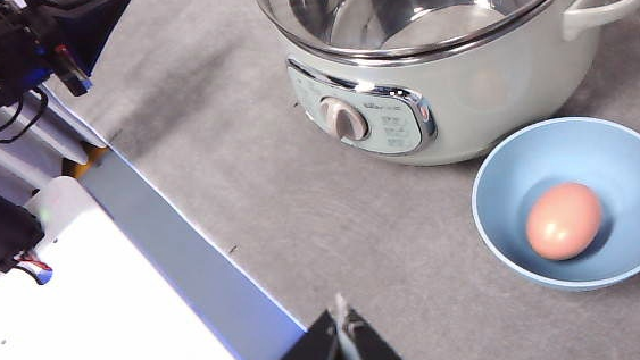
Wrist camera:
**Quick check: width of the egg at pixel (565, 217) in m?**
Around 0.055m across.

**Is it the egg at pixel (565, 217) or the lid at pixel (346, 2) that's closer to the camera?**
The nearer one is the egg.

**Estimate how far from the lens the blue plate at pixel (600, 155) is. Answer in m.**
About 0.356m from the camera.

